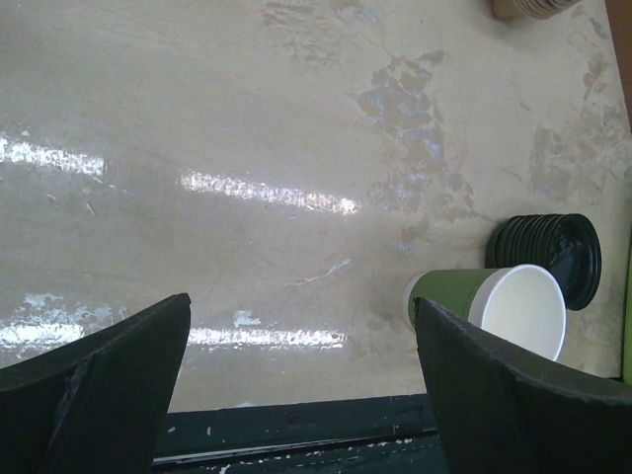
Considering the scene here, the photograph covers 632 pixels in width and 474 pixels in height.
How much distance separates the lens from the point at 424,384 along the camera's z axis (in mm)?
375

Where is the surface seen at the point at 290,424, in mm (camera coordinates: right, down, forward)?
(-26, 153, 319)

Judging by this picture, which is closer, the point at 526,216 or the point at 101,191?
the point at 101,191

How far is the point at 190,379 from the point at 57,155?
0.592ft

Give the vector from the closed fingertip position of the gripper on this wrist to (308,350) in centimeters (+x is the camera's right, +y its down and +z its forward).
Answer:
(-0.3, 6.8, 17.7)

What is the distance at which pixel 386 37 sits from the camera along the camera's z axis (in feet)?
1.163

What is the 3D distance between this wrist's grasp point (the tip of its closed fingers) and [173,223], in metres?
0.170

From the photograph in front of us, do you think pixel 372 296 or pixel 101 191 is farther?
pixel 372 296

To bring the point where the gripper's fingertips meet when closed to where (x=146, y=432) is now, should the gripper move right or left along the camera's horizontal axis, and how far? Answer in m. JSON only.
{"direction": "left", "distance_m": 0.042}

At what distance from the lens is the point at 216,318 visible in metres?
0.294

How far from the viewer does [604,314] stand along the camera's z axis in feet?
1.613

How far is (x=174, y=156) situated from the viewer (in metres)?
0.281

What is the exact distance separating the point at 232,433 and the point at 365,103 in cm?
29.9

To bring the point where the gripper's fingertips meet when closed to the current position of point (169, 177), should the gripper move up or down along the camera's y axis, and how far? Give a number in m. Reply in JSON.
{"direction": "up", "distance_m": 0.070}

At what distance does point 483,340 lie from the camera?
97mm

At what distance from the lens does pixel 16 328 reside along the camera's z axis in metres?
0.243

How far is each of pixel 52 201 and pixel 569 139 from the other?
530 millimetres

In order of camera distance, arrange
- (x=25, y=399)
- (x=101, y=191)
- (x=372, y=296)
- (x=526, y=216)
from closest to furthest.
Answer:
(x=25, y=399), (x=101, y=191), (x=372, y=296), (x=526, y=216)

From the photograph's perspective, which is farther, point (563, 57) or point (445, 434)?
point (563, 57)

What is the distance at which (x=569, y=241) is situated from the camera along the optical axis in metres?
0.381

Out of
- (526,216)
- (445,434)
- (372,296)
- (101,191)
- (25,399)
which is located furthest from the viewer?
(526,216)

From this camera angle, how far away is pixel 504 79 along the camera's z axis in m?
0.416

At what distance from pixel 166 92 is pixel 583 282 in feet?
1.374

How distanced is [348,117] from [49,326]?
275mm

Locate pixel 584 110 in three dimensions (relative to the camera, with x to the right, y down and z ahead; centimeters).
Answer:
(32.5, -16.1, 47.2)

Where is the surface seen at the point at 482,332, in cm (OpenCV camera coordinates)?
(4.4, 2.5, 10.4)

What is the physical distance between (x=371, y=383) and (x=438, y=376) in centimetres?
25.0
